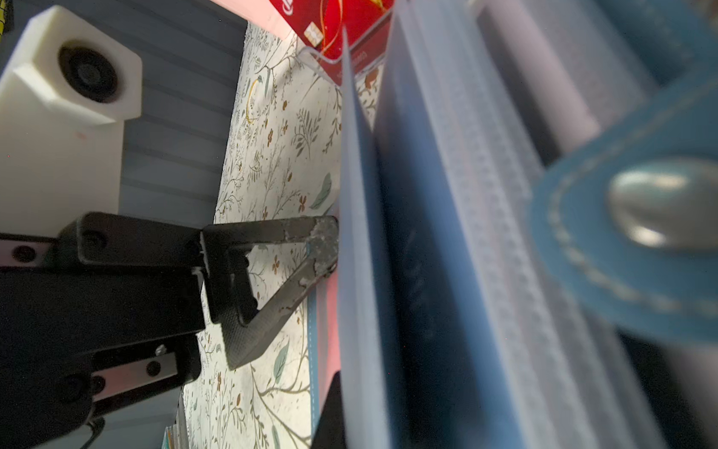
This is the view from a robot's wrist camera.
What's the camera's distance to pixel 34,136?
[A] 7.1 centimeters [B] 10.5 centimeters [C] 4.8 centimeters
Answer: [B]
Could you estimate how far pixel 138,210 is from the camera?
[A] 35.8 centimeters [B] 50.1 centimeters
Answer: [B]
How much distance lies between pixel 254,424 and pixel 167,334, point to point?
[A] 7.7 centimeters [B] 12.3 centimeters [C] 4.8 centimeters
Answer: [B]
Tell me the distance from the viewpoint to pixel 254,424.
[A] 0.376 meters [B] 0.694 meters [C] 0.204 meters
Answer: [C]
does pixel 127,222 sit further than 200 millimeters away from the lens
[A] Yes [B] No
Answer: [B]
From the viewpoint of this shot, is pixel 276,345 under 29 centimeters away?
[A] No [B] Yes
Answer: [B]
